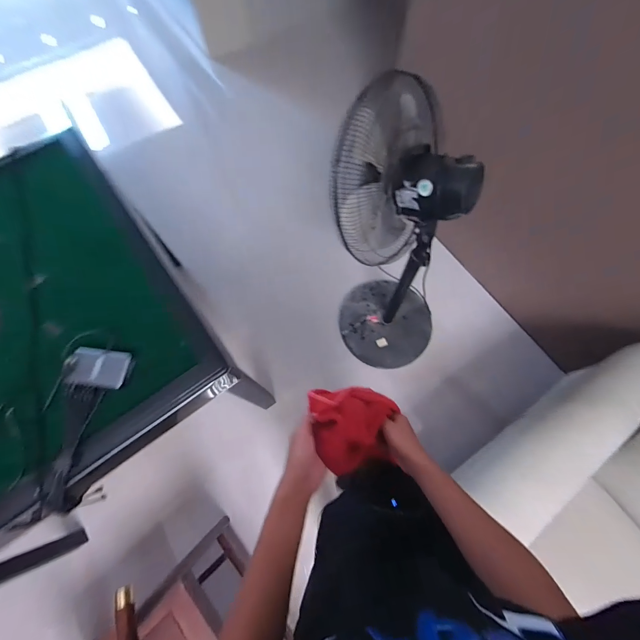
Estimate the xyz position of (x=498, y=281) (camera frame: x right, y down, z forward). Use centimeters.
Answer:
(88.7, -19.0, 154.3)

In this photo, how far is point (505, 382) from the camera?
4.689ft

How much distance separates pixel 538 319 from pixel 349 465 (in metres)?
1.308

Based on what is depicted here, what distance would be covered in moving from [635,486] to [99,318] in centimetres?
150.4

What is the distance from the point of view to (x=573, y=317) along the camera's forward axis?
3.983 feet

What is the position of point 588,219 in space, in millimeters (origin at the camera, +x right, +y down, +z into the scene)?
(896, -336, 1038)

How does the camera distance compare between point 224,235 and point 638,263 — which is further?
point 224,235

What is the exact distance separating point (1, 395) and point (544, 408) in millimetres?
1557

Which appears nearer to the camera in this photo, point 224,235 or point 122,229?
point 122,229

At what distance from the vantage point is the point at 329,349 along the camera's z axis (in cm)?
164.1

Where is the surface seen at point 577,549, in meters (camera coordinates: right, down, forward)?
(0.815, 0.723, 0.982)

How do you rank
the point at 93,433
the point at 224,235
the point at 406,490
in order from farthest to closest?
the point at 224,235
the point at 93,433
the point at 406,490

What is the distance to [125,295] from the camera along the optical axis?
790 mm

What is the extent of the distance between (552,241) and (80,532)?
2155 mm

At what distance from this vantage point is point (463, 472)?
1234mm

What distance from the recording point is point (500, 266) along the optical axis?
1.510 metres

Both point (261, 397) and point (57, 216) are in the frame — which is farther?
point (261, 397)

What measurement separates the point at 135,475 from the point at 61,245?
3.420 ft

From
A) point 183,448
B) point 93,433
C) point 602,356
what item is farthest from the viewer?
point 183,448

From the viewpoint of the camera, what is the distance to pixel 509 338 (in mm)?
1466

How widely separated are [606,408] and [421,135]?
3.240 feet

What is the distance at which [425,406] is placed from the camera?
1.662 metres

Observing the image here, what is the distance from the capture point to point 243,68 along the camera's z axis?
2207 mm
